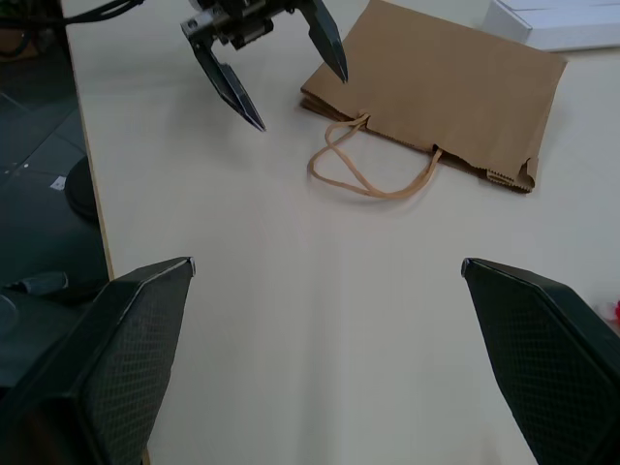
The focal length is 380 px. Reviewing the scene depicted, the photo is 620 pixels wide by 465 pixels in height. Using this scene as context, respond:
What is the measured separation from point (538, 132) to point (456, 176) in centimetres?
8.1

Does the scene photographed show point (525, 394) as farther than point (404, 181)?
No

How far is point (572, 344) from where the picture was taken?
6.1 centimetres

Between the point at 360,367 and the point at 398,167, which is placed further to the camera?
the point at 398,167

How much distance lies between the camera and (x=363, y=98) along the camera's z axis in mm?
321

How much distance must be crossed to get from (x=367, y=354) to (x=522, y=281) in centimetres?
14.0

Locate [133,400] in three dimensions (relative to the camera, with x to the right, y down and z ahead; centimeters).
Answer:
(-3.0, 2.9, 6.5)

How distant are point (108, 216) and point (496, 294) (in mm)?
243

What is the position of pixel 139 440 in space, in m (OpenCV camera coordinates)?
(-0.030, 0.037, 0.067)

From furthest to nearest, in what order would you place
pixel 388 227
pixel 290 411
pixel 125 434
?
pixel 388 227 > pixel 290 411 > pixel 125 434

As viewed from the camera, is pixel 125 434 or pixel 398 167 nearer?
pixel 125 434

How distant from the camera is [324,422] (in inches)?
7.20

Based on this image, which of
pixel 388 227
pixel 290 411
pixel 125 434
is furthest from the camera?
pixel 388 227

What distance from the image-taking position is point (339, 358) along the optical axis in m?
0.203

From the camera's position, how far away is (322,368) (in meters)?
0.200

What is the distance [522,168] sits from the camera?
29.1cm

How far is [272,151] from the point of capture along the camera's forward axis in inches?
11.88

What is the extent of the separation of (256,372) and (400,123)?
22.4 cm

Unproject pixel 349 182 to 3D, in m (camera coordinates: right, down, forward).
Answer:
(0.032, -0.036, 0.283)

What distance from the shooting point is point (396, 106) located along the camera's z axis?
319 mm

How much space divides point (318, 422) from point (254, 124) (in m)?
0.189

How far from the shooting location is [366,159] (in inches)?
11.79

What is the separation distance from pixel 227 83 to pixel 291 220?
4.06 inches
